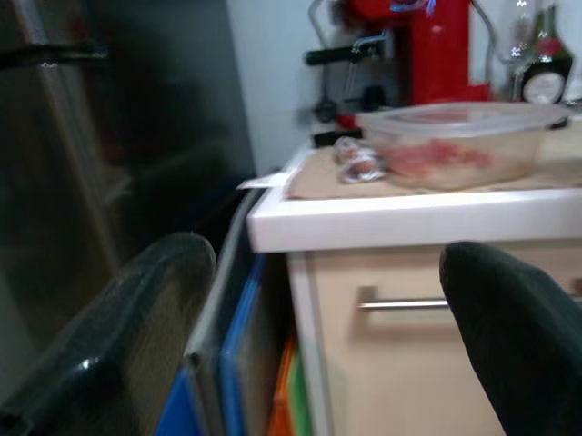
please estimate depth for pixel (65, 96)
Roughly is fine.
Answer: 29 centimetres
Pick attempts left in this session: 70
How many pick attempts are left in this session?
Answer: 70 pick attempts
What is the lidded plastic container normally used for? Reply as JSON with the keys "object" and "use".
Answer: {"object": "lidded plastic container", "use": "storing food"}
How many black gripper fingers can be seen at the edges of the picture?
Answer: There are two black gripper fingers.
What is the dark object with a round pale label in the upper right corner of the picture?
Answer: A dark glass bottle
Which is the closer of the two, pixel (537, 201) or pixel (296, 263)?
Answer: pixel (537, 201)
